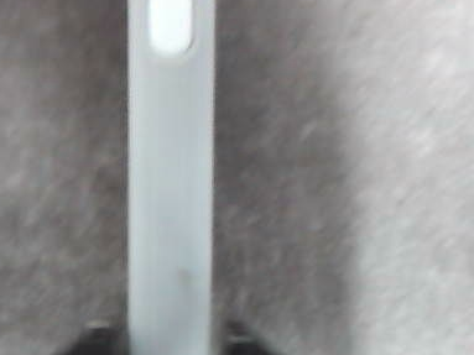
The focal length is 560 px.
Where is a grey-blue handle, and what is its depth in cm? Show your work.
Position in the image: (171, 239)
Opposite edges: (128, 226), (212, 226)
Span in pixels = 212 - 128 = 84 px
Actual span ≈ 1.9 cm
Depth = focal length · actual span / span in pixels = 560 · 1.9 / 84 = 12.7 cm
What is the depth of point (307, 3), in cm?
14.4
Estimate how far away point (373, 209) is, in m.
0.145
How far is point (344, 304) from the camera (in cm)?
14.4
